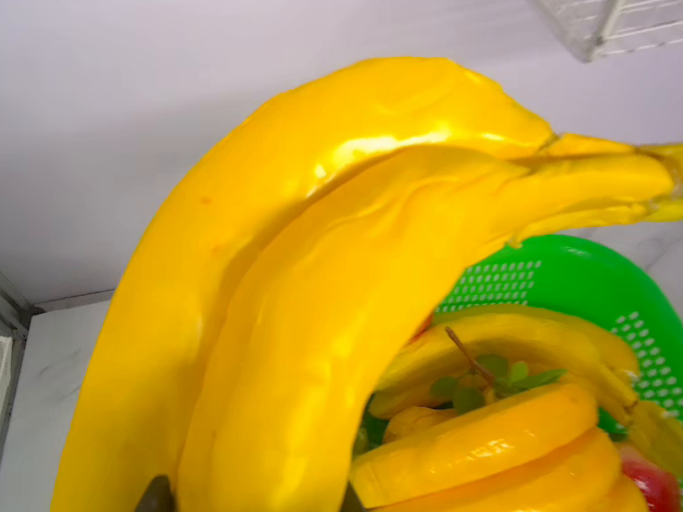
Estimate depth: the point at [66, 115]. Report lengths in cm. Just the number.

34.7

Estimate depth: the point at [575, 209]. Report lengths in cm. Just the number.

10.3

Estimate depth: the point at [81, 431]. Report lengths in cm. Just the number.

8.0

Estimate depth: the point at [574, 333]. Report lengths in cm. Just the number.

40.6

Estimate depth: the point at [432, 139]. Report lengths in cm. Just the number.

10.1

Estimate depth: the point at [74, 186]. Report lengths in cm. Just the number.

40.0

